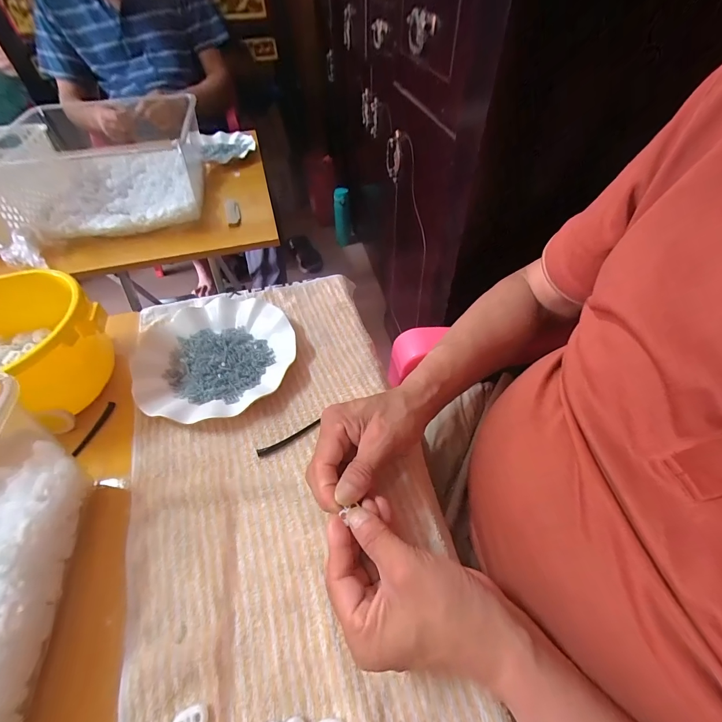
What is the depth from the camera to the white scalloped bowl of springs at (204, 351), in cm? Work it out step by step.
Edge pixels: (130, 360), (295, 359)
Physical size across the view ≈ 19.9 cm
Apparent size = √((295 - 130)² + (360 - 359)²) = 165 px
Focal length ≈ 340 px
Depth = focal length × physical size / apparent size = 340 × 19.9 / 165 = 41.0 cm
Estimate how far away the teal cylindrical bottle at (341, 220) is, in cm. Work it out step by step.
Edge pixels: (340, 186), (344, 246)
Physical size across the view ≈ 23.8 cm
Apparent size = √((344 - 340)² + (246 - 186)²) = 60 px
Depth = focal length × physical size / apparent size = 340 × 23.8 / 60 = 134.9 cm
